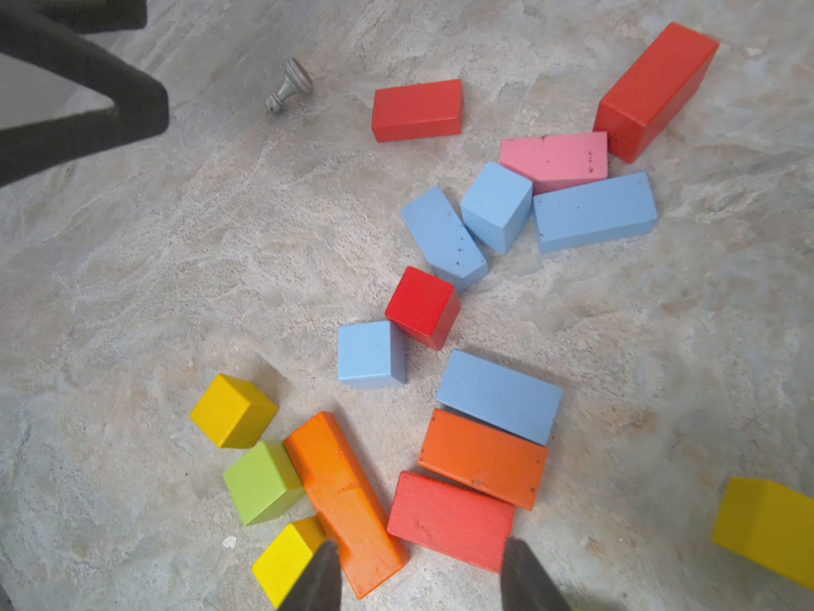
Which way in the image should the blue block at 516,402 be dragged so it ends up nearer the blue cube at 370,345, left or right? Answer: Left.
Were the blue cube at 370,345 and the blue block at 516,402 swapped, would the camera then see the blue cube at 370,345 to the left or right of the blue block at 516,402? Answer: Right.
